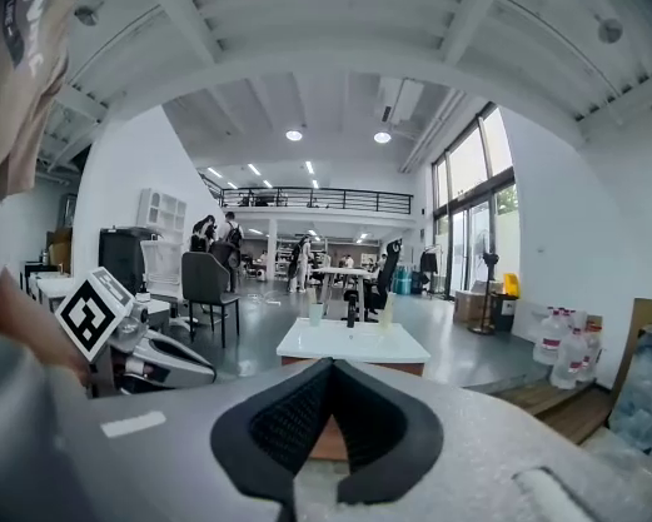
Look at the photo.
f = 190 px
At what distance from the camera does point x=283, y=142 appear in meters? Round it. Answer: 6.1 m.
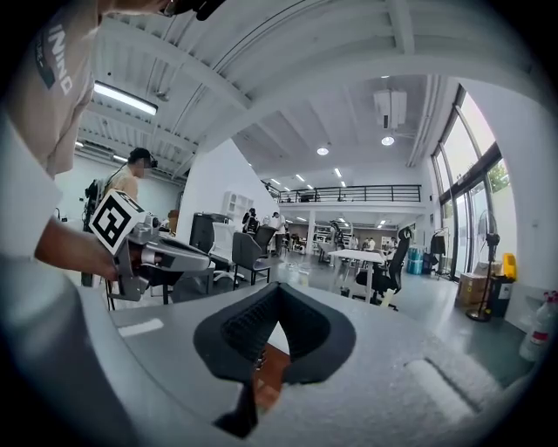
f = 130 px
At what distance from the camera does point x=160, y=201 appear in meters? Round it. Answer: 3.7 m.
